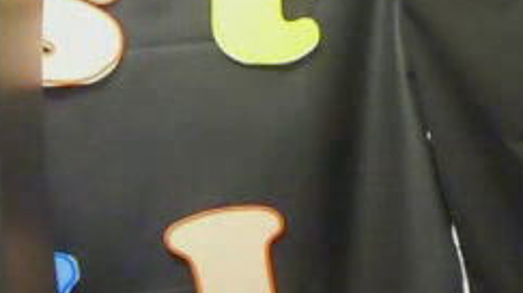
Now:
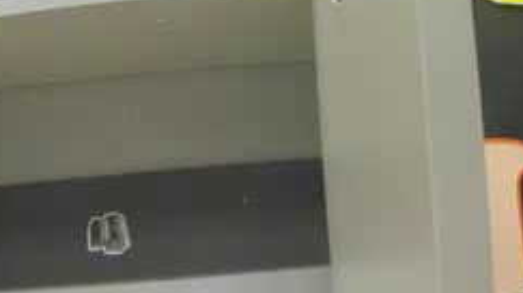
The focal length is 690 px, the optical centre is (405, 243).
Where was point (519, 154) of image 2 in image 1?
[267, 221]
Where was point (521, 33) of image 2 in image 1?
[270, 94]
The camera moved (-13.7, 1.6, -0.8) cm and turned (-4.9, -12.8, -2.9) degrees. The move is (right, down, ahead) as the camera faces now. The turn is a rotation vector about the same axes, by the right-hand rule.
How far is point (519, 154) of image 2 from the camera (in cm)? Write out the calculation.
In image 1: (267, 221)
Lens distortion: too large to triangulate
Estimated depth: about 95.8 cm
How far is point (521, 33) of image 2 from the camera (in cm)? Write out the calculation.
In image 1: (270, 94)
Lens distortion: too large to triangulate
Estimated depth: about 95.9 cm
